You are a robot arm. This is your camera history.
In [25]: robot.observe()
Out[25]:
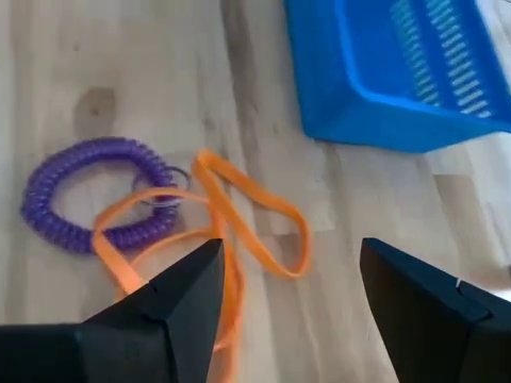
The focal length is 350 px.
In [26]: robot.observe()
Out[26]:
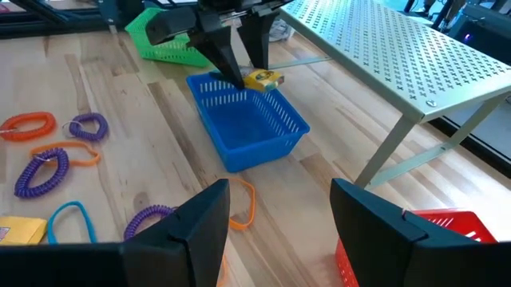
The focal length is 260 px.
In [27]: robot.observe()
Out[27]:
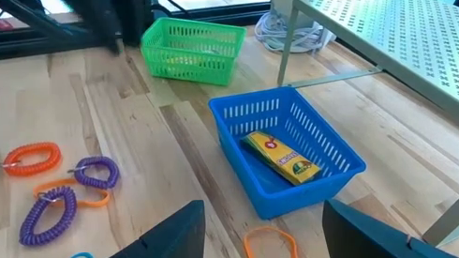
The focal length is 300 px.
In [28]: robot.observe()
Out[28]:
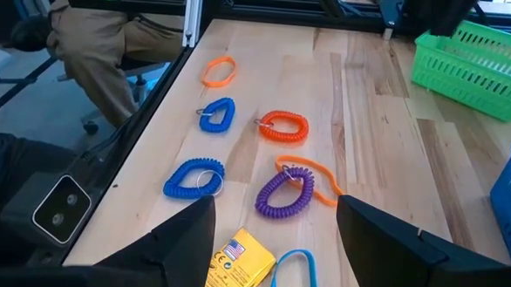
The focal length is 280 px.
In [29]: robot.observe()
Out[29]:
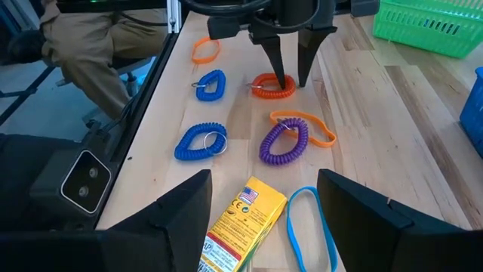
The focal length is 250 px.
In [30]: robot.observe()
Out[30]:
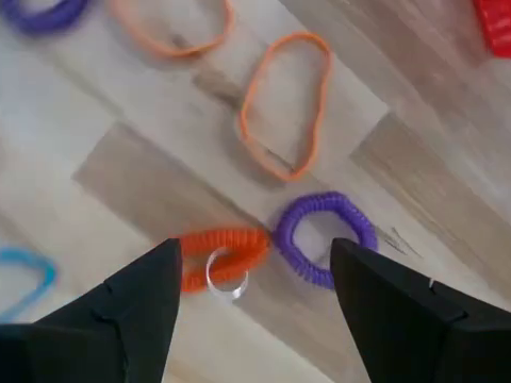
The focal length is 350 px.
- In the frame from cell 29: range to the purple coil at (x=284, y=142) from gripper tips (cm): 15.6
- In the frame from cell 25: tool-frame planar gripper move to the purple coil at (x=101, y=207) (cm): 7.6 left; 0.2 up
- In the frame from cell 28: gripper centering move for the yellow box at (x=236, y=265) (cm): 2.5 left; 9.4 down
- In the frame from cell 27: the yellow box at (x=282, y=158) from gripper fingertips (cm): 24.2
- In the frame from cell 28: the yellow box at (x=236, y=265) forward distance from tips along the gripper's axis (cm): 7.3
